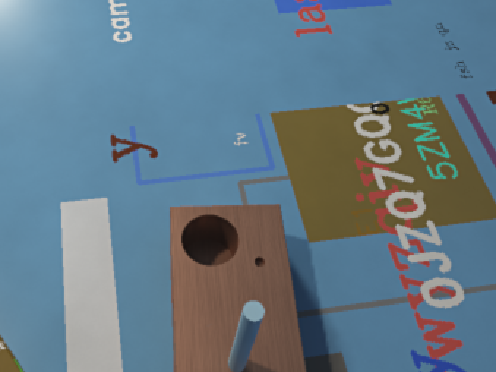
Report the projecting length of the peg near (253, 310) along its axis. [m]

0.07 m

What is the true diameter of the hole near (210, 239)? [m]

0.03 m

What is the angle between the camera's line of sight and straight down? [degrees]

34 deg

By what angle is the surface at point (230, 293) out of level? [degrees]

0 deg

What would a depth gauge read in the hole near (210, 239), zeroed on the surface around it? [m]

0.03 m

